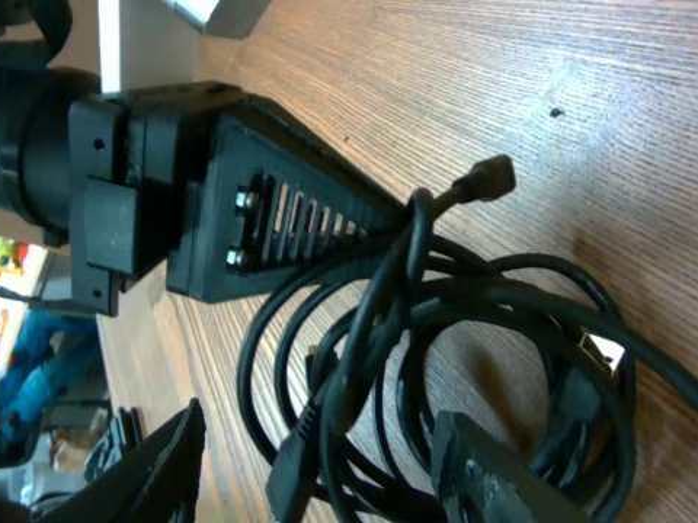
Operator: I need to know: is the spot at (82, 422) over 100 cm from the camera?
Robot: Yes.
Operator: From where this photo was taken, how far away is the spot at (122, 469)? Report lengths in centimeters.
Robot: 6.5 cm.
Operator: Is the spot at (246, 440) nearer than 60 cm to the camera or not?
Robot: Yes.
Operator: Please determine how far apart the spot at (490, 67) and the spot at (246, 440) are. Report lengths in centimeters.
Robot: 29.2 cm.
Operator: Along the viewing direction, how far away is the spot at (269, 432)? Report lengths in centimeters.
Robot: 32.3 cm.
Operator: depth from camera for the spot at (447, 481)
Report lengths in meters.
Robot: 0.090 m.
